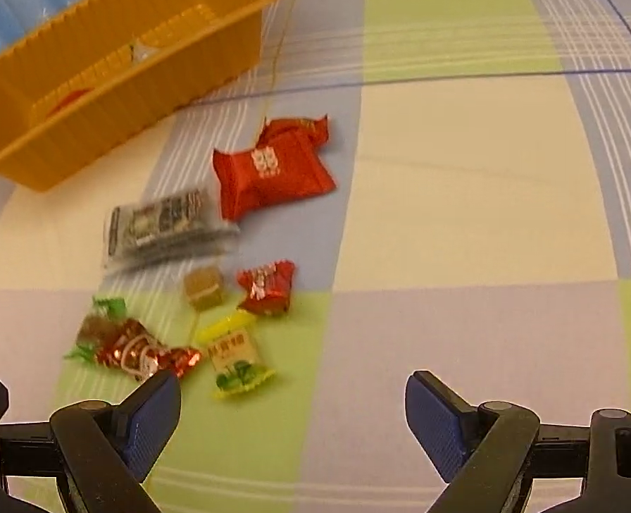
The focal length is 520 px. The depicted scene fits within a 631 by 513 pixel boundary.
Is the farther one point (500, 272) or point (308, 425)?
point (500, 272)

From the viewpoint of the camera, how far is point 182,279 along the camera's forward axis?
0.298 m

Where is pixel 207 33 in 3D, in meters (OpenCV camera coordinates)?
(-0.074, -0.156, 0.340)

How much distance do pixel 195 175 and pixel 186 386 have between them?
6.10 inches

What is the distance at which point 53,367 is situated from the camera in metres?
0.281

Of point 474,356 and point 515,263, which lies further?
point 515,263

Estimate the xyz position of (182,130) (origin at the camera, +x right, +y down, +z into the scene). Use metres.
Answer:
(-0.101, -0.097, 0.388)

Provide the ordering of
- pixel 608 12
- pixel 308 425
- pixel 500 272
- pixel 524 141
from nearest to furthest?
pixel 308 425 < pixel 500 272 < pixel 524 141 < pixel 608 12

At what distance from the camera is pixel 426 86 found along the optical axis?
350 mm

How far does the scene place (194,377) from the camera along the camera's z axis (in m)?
0.257

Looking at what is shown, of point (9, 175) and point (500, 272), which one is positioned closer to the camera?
point (500, 272)

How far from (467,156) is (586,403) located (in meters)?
0.162

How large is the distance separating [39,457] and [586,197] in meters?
0.281

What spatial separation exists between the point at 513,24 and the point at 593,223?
8.13 inches

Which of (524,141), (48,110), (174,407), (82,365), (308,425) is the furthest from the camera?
(48,110)

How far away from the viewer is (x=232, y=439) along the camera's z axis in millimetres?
232

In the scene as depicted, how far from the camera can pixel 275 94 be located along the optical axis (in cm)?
38.5

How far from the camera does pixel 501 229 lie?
0.267 metres

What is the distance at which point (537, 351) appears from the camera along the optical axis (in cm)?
22.2

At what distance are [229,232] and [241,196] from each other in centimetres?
2.3

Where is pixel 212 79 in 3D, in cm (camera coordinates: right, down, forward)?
(-8.0, -13.9, 39.2)

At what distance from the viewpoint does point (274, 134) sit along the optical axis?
0.328m

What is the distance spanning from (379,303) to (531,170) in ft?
0.397
